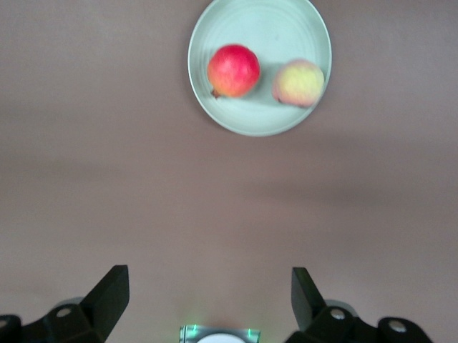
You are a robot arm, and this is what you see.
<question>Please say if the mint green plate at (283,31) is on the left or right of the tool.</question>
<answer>right</answer>
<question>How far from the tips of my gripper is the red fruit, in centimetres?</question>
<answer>30.5</answer>
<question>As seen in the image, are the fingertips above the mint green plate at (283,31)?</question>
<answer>no</answer>
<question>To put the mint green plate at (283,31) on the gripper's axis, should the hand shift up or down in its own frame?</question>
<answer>up</answer>
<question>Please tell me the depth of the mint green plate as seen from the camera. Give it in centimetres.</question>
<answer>43.4</answer>
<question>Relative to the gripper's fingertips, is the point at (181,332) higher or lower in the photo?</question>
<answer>lower</answer>
